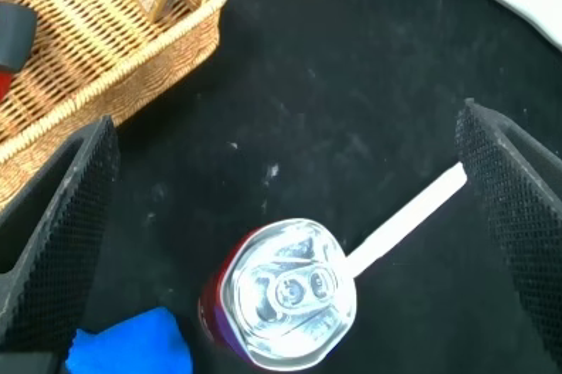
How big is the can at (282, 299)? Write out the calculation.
True size ≈ 5.7 cm
Edges: (239, 355), (333, 236)
Size in pixels = √((333 - 239)² + (355 - 236)²) = 152 px
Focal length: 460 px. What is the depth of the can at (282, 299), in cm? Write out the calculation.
Distance = focal length × true size / size in pixels = 460 × 5.7 / 152 = 17.2 cm
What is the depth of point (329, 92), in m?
0.379
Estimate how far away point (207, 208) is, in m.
0.328
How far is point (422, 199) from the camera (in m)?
0.349
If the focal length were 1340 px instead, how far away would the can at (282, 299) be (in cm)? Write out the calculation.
Distance = focal length × true size / size in pixels = 1340 × 5.7 / 152 = 50.2 cm
